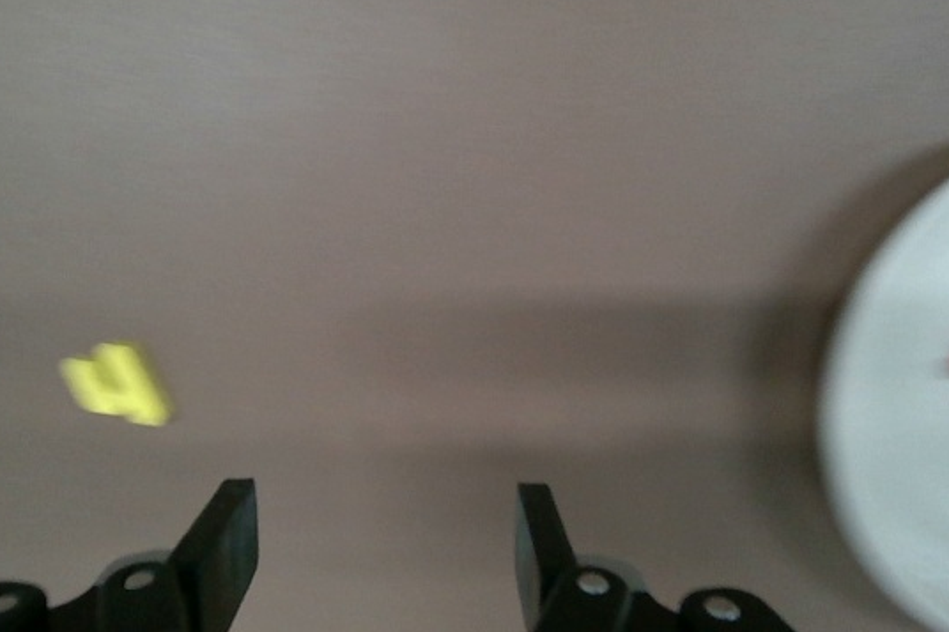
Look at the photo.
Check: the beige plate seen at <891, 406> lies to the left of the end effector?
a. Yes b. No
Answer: b. No
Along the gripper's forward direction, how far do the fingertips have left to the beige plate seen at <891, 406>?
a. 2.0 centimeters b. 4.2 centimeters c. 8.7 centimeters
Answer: c. 8.7 centimeters
